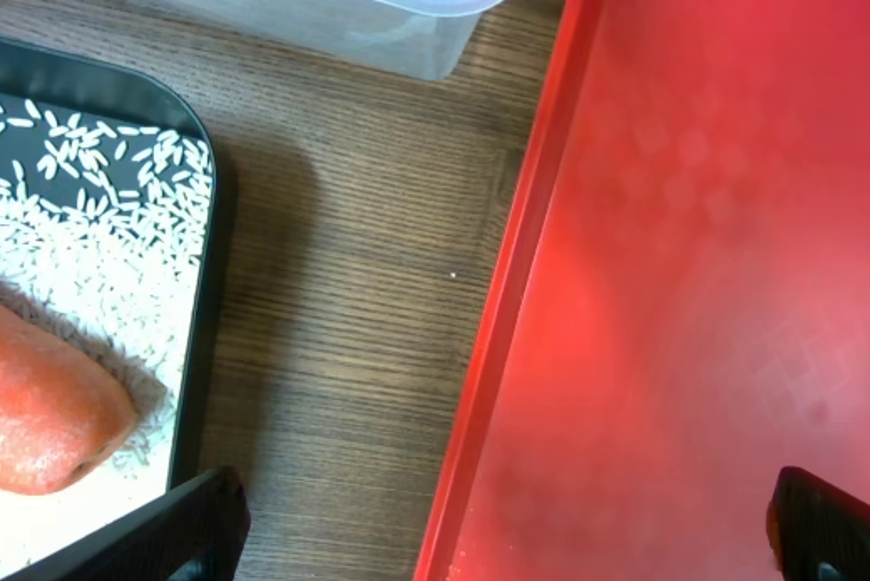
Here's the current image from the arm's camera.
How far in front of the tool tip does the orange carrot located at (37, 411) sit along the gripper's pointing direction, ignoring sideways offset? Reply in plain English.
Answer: 4.6 centimeters more.
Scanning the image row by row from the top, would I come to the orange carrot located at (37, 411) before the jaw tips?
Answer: Yes.
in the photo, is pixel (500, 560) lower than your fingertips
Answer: Yes.
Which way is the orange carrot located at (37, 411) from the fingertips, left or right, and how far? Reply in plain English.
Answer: Estimate: 12.7 centimeters to the left.
